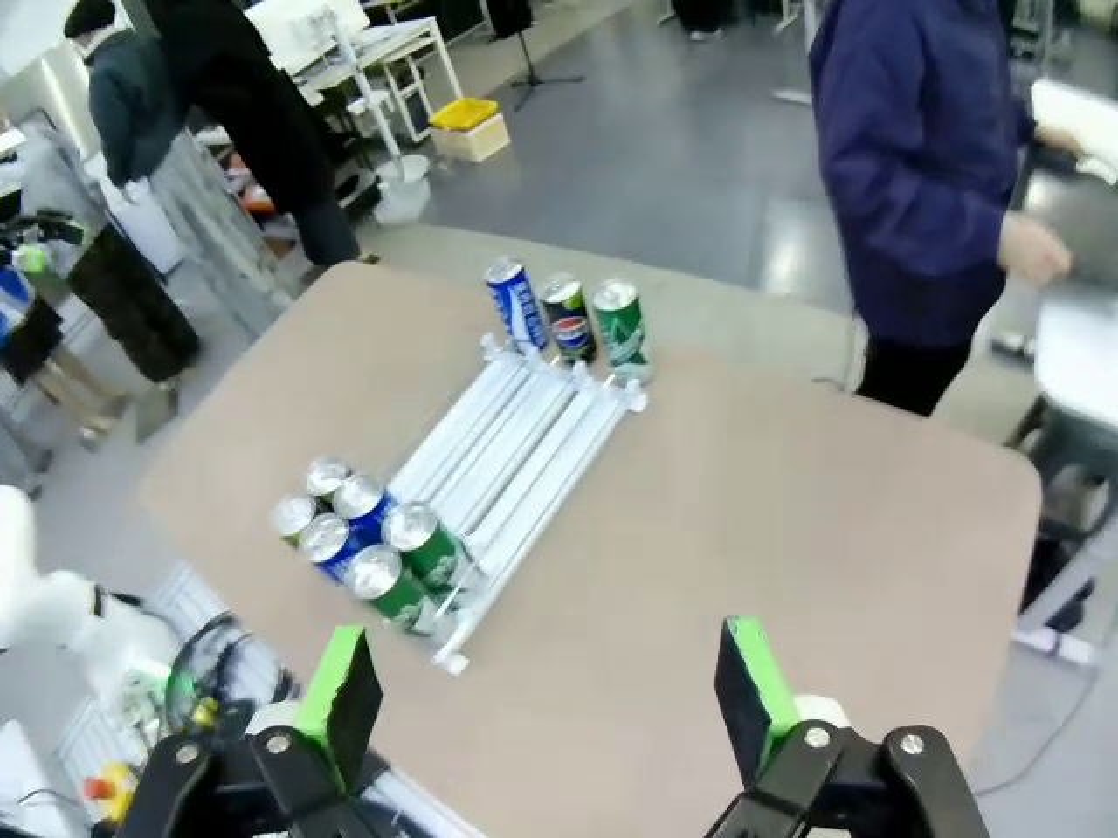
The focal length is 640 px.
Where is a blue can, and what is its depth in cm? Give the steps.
Pixel: (362, 501)
Edge pixels: (349, 525), (385, 489)
Size in pixels = sqrt((385 - 349)^2 + (525 - 489)^2) = 51 px
Actual size ≈ 4.8 cm
Distance = focal length * actual size / size in pixels = 640 * 4.8 / 51 = 60.2 cm
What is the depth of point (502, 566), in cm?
65.4
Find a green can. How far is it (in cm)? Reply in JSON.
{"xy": [615, 301], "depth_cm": 67.1}
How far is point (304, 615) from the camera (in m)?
0.687
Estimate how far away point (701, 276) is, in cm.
219.8
